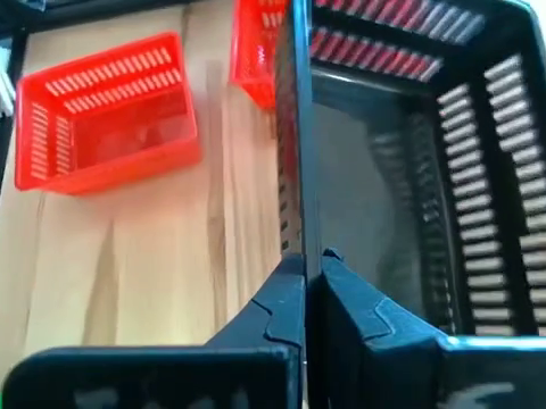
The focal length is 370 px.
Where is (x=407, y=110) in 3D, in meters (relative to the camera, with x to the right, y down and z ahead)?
(0.078, -0.054, 0.212)

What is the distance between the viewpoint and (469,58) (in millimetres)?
201

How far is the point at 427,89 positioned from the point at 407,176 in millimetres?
61

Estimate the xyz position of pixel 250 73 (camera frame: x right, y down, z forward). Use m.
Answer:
(-0.019, -0.115, 0.324)

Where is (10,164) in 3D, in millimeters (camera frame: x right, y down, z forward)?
(-270, -42, 375)

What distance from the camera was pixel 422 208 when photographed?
0.194 m

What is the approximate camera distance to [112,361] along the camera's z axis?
34 millimetres

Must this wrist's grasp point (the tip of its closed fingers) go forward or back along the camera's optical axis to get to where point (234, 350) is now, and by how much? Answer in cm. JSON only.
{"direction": "back", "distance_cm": 7.4}

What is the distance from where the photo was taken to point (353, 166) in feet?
0.612

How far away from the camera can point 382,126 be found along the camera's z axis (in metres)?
0.202

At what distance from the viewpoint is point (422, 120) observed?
214 millimetres

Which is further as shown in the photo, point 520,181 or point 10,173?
point 10,173

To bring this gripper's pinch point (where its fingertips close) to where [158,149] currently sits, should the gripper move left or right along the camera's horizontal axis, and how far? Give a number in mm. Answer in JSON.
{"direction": "left", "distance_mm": 100}

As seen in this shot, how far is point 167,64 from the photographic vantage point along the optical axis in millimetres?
349

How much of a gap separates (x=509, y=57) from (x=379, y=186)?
0.092 metres

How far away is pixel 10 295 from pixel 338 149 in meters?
0.319

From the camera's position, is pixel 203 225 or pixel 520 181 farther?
pixel 203 225

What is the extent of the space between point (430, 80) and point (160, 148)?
197mm

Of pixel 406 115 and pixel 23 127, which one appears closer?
pixel 406 115

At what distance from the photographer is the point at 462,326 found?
180 millimetres

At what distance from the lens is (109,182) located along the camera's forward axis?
1.094ft

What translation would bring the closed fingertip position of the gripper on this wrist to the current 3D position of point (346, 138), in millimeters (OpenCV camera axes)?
(27, -53, 82)

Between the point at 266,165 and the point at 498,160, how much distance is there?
189 millimetres

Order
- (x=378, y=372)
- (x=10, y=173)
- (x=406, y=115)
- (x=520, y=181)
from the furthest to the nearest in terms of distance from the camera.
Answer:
(x=10, y=173) → (x=406, y=115) → (x=520, y=181) → (x=378, y=372)

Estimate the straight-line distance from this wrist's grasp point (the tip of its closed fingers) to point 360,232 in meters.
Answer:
0.074

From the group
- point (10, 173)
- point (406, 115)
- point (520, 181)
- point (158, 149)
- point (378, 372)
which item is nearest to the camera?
point (378, 372)

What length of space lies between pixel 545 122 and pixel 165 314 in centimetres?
28.0
